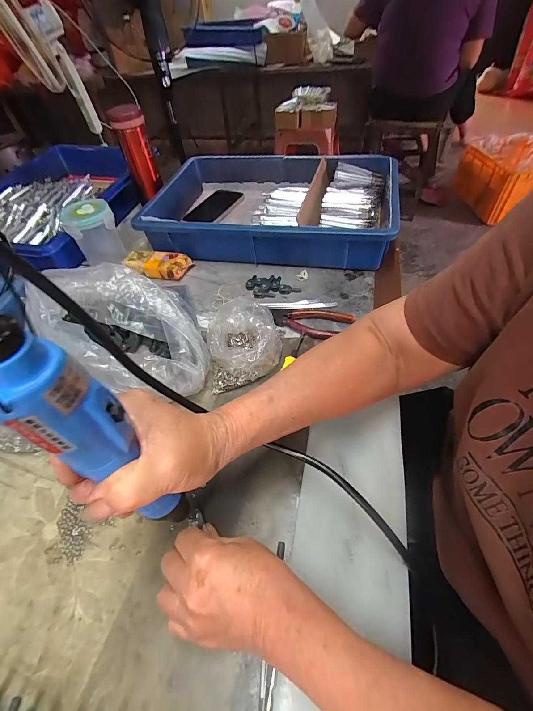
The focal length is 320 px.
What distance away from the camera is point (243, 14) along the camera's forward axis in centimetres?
138.7

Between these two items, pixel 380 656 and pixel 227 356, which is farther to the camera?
pixel 227 356

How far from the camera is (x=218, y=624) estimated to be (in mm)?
218

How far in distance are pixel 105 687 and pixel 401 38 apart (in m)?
1.558

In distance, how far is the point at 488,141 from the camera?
1473mm

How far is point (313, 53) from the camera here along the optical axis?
4.310 feet

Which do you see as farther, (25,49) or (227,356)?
(25,49)

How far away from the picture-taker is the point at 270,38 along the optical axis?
4.056ft

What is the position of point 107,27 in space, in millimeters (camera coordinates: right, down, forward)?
(-619, -1280, 1267)

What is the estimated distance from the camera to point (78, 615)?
0.877 feet

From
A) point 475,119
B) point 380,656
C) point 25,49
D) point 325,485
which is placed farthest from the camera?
point 475,119

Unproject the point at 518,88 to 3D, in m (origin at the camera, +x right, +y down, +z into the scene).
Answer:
(1.537, -1.629, 1.982)

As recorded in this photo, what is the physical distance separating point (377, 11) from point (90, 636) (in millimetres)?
1789

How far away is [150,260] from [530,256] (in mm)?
507

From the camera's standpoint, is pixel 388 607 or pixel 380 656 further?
pixel 388 607

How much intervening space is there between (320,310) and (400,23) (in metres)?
1.116

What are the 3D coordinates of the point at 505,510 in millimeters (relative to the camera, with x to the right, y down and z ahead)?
(166, 108, 226)

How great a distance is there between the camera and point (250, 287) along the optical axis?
1.691 ft

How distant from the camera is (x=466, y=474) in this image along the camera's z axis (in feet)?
0.802

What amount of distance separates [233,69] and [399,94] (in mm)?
827

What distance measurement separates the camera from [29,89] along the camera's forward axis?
1.590m

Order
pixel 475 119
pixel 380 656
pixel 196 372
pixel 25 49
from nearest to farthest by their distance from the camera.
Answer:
pixel 380 656
pixel 196 372
pixel 25 49
pixel 475 119

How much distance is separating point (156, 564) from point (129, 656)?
61mm
